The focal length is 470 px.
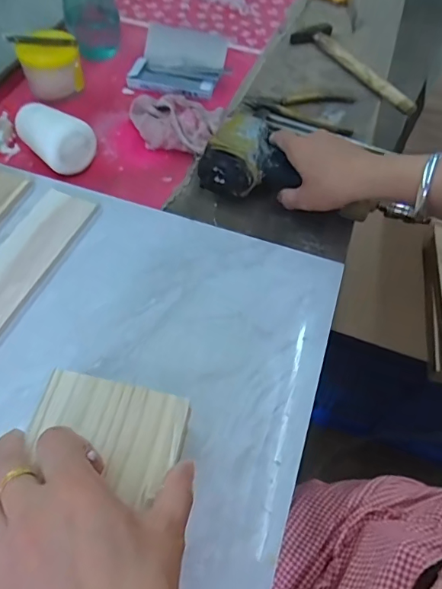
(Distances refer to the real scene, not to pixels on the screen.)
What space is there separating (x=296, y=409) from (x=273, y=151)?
0.966ft

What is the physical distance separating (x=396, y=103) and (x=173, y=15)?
414 mm

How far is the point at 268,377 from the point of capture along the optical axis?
40.8cm

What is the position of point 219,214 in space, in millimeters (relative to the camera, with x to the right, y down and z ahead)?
(-2, -92, 539)

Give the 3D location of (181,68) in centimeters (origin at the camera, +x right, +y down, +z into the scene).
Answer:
(-5.7, -33.0, 68.0)

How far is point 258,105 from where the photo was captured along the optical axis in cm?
65.1

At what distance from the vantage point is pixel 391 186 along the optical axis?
0.42 m

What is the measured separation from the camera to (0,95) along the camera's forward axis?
63.7 cm

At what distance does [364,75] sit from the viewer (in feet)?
2.28

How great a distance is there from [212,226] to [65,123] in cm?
21.3

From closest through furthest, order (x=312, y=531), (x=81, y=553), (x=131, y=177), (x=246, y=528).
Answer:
(x=81, y=553) → (x=246, y=528) → (x=312, y=531) → (x=131, y=177)

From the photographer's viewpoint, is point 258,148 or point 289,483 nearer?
point 289,483

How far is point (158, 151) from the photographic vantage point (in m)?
0.59

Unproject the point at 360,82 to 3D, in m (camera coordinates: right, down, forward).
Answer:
(0.208, -0.317, 0.695)

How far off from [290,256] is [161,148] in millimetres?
228

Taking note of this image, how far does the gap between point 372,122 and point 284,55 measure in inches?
7.97

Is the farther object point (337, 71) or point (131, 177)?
point (337, 71)

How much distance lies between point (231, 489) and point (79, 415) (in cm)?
13.1

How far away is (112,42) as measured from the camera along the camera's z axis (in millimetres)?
709

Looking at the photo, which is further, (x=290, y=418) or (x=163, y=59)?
(x=163, y=59)

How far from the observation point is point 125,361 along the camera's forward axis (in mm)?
410

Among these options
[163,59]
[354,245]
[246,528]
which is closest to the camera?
[246,528]

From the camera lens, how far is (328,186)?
18.12 inches
